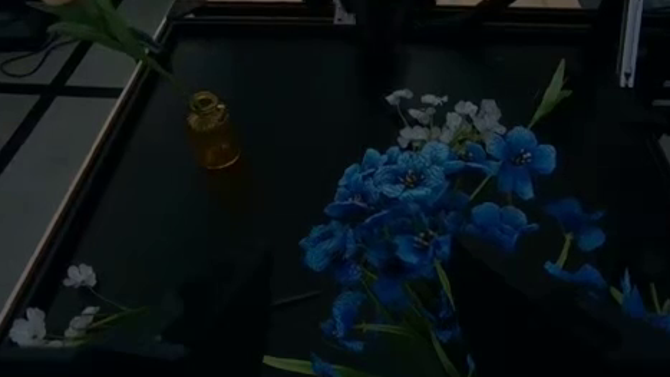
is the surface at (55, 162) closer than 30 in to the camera No.
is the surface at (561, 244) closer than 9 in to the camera No.
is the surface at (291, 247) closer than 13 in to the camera No.
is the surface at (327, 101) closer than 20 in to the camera No.
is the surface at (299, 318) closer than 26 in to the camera Yes.
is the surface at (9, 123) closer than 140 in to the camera Yes.
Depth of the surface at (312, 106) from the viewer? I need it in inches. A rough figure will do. Somewhere near 27 in.
